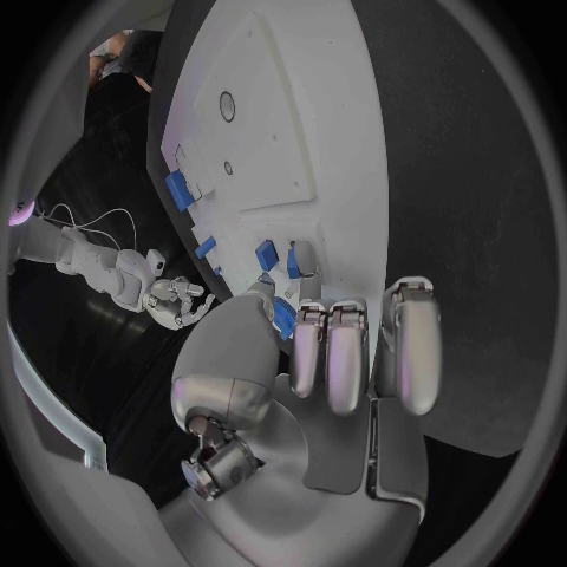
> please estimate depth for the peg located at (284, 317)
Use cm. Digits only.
22.8
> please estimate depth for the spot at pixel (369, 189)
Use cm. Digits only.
8.2
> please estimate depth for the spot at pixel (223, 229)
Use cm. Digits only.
23.2
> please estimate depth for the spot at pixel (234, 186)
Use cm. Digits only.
14.9
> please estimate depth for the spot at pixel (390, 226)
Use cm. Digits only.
8.7
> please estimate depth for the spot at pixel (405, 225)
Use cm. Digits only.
8.0
